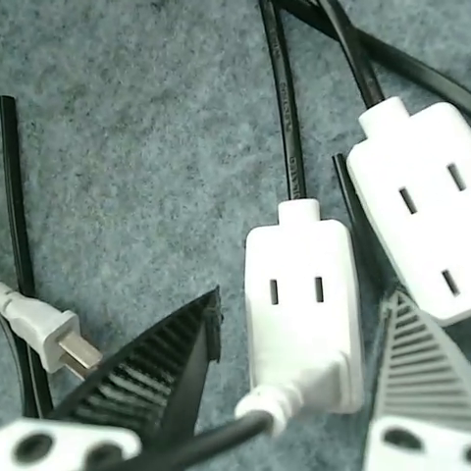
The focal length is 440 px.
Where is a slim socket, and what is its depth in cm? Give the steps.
Location: (297, 293)
Opposite edges: (297, 199), (308, 409)
Apparent size = sqrt((308 - 297)^2 + (409 - 199)^2) = 210 px
Actual size ≈ 5.5 cm
Depth = focal length * actual size / apparent size = 440 * 5.5 / 210 = 11.5 cm
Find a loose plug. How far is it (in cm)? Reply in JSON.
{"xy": [47, 333], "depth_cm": 13.7}
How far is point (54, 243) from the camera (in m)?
0.162
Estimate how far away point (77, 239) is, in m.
0.159
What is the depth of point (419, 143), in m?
0.106
